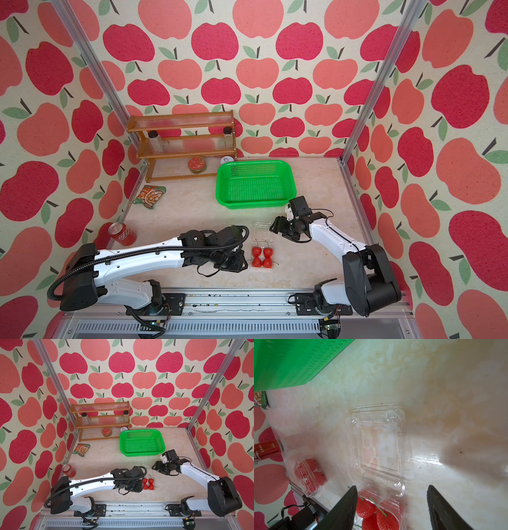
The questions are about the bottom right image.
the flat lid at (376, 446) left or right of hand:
Left
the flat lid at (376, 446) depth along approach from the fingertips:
7.4 centimeters
